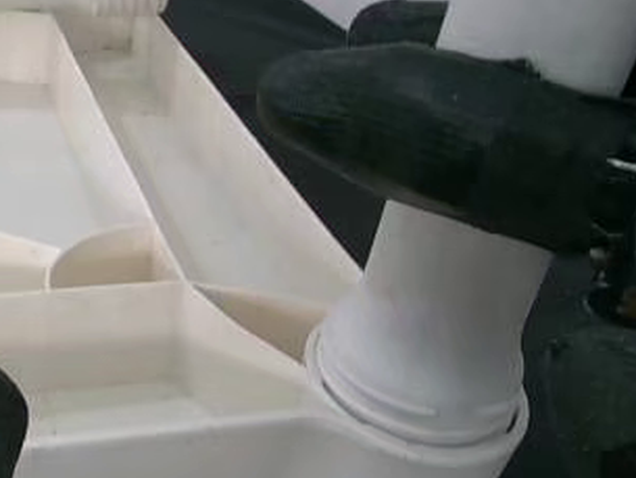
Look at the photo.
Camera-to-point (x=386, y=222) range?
around 20.3cm

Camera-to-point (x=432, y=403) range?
around 21.0cm

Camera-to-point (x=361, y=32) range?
around 21.0cm

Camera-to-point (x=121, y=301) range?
around 24.2cm

